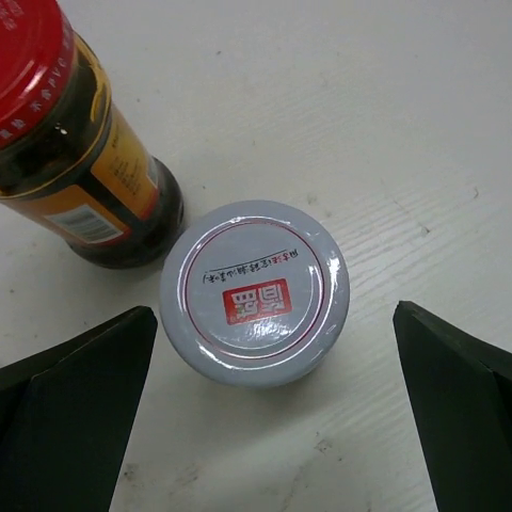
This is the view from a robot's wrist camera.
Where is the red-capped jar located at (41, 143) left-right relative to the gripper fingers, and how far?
About 6.8 cm left.
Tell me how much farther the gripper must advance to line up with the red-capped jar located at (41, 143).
Around 2.5 cm to go.
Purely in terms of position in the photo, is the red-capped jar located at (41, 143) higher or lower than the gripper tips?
In the photo, the red-capped jar located at (41, 143) appears higher than the gripper tips.
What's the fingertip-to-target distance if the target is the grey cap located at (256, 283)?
2.0 cm from the fingertips.
